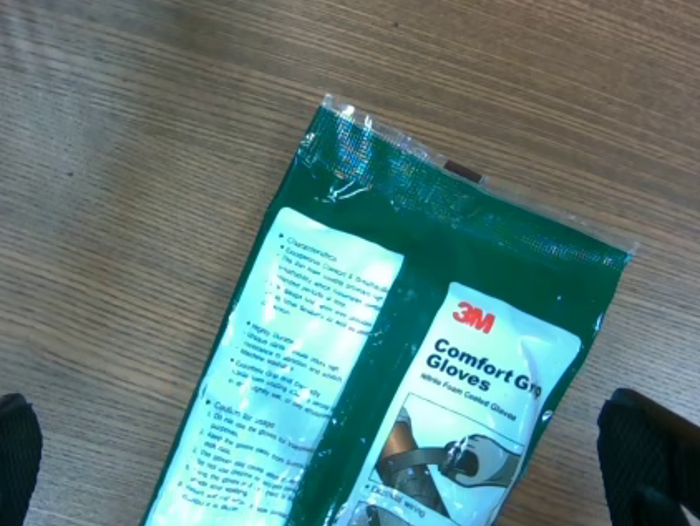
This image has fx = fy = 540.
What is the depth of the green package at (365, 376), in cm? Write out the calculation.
Physical size: about 13.3 cm
Endpoints: (229, 308), (527, 458)
Apparent size = sqrt((527 - 229)^2 + (458 - 308)^2) = 334 px
Depth = focal length * physical size / apparent size = 540 * 13.3 / 334 = 21.5 cm
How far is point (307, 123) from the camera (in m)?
0.22
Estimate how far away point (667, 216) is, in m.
0.23
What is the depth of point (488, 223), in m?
0.21
